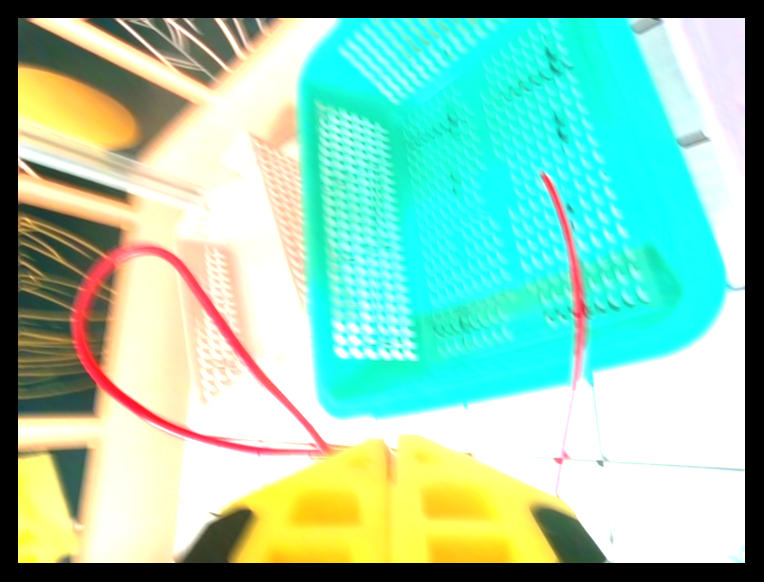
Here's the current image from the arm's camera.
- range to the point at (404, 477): 7.2 centimetres.
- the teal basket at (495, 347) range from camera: 35.5 centimetres.
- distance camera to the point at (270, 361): 43.9 centimetres.
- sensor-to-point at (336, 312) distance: 38.5 centimetres.
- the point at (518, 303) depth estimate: 34.8 centimetres.
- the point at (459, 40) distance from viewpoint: 40.8 centimetres.
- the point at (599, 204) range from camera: 31.7 centimetres.
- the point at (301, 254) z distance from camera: 46.6 centimetres.
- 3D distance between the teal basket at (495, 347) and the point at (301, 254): 22.2 centimetres.
